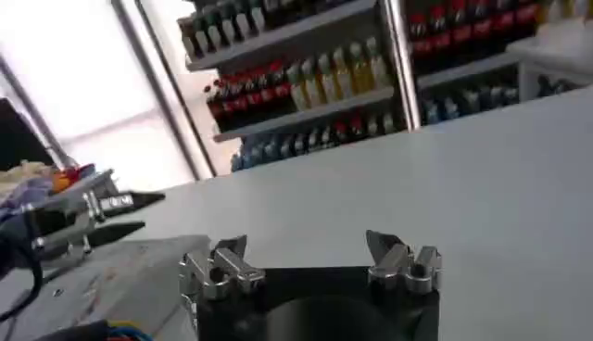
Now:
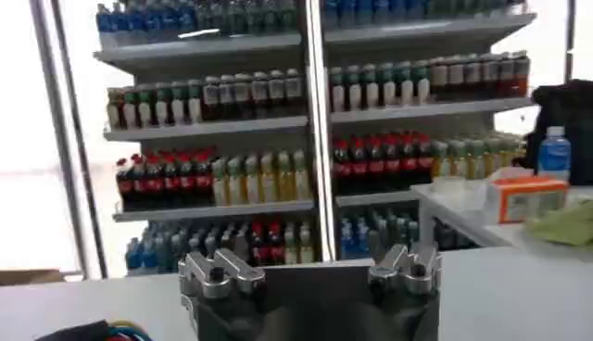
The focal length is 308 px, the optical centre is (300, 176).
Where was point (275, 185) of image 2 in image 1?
[351, 80]
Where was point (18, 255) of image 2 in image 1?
[155, 184]
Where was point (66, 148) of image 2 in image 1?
[158, 87]
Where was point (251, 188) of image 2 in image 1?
[328, 88]
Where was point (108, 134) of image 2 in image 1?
[190, 66]
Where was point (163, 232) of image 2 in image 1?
[256, 145]
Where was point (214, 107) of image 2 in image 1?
[275, 11]
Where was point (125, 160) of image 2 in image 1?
[210, 87]
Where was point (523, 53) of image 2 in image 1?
out of view
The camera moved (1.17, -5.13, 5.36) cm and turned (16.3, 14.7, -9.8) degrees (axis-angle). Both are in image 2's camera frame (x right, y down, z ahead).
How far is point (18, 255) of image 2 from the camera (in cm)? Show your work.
In image 1: (155, 184)
Lens distortion: small
With the camera's turn undone = (155, 184) rotated by (-16.3, -14.7, 9.8) degrees = (26, 246)
Shift in y = 246 − 255 = -9 px, too small to triangulate
Depth ≈ 206.7 cm
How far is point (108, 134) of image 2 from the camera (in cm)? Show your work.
In image 1: (190, 66)
Lens distortion: small
With the camera's turn undone = (190, 66) rotated by (-16.3, -14.7, 9.8) degrees = (117, 126)
Shift in x = 117 − 108 = 9 px, too small to triangulate
Depth ≈ 133.3 cm
